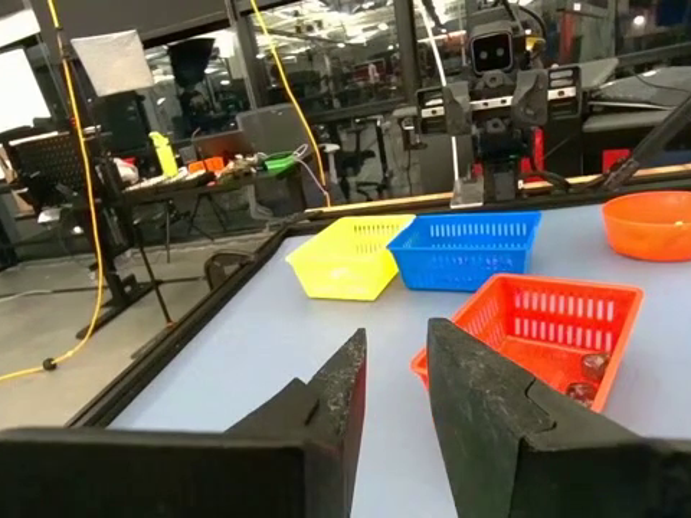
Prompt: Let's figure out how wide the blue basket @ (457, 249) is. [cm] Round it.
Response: 14

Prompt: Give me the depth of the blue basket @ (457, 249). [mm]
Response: 479

